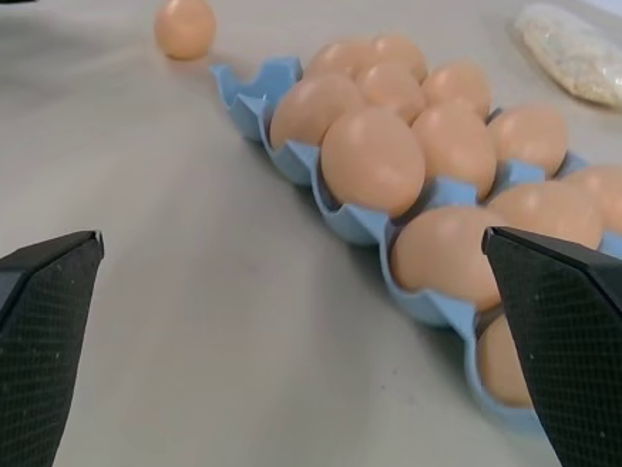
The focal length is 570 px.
Any idea how wide the tan egg at x=372, y=161 is? Use a full sentence.
In reality, the tan egg at x=372, y=161 is 0.042 meters wide.
